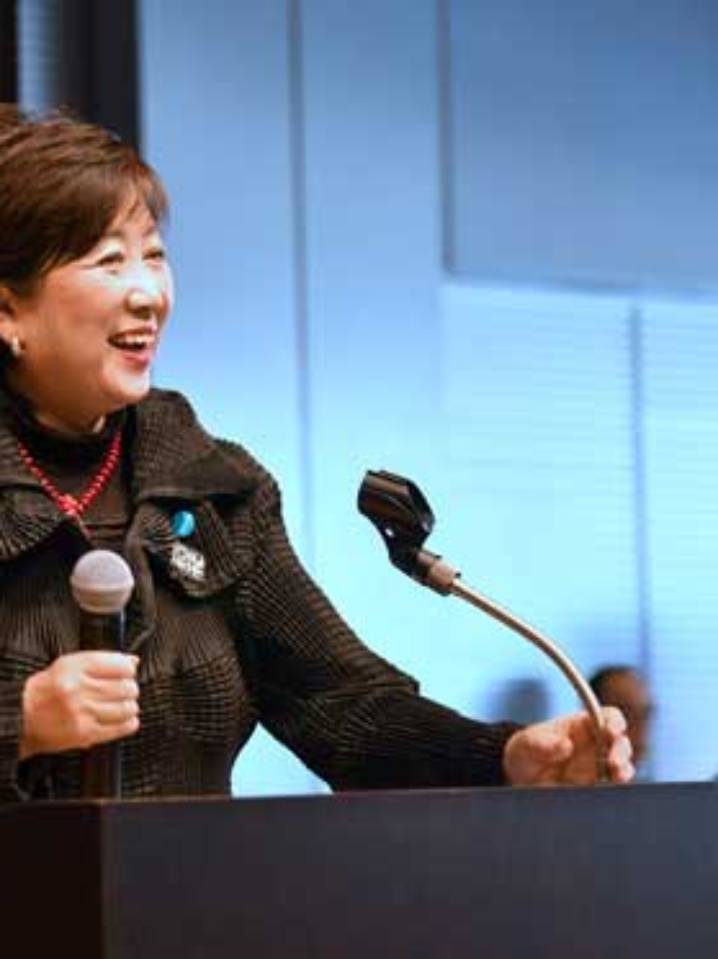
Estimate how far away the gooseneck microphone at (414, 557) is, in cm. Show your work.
Edges: (359, 481), (607, 764)
Real size across the view ≈ 31.6 cm
Size in pixels = √((607 − 359)² + (764 − 481)²) = 376 px
Focal length ≈ 5030 px
Distance = focal length × real size ÷ size in pixels = 5030 × 31.6 ÷ 376 = 422.7 cm
